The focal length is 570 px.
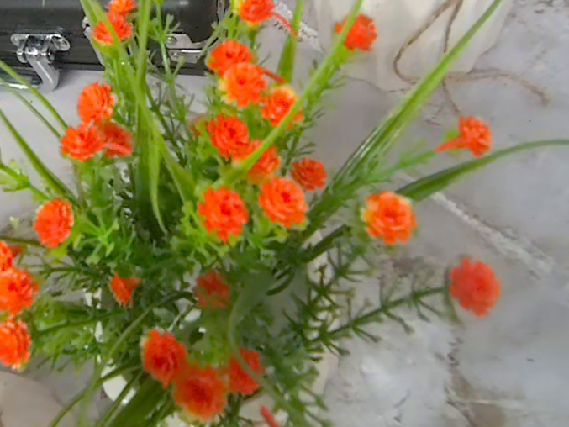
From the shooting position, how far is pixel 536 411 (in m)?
0.248

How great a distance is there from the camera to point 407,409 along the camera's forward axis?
0.249m

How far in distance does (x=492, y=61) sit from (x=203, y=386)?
24.4 cm

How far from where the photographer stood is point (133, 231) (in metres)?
0.133

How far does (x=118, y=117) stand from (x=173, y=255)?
0.034 meters

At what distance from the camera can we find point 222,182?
118mm

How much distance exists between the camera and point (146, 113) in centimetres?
12.5

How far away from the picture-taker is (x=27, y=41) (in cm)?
27.4

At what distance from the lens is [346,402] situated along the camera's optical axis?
25.1cm

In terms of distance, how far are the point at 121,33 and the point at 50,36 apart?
0.545 feet

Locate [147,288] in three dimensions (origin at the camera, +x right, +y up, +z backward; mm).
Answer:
(-34, -17, -136)

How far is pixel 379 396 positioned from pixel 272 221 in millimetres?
160

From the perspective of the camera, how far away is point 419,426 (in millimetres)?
248

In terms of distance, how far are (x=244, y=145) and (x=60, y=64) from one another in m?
0.221

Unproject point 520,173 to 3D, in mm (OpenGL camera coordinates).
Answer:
(100, 18, -279)

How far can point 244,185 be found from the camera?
0.118 meters

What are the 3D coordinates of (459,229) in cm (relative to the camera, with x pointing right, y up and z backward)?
(7.3, -0.5, -27.2)
